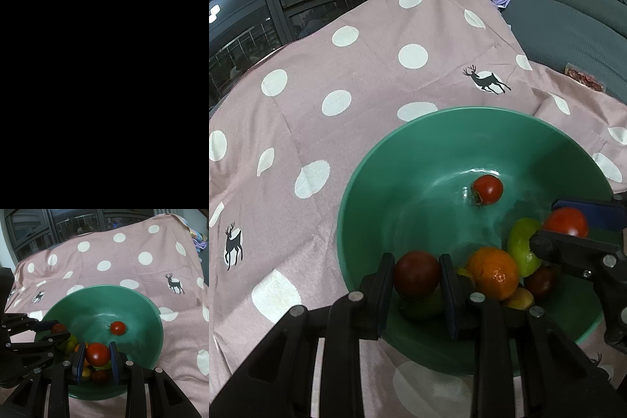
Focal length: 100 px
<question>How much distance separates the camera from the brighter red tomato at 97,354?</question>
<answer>~9.6 cm.</answer>
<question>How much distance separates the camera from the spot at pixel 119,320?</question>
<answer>~22.2 cm.</answer>
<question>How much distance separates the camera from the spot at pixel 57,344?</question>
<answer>~13.2 cm.</answer>
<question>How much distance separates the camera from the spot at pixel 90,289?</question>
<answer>~21.1 cm.</answer>
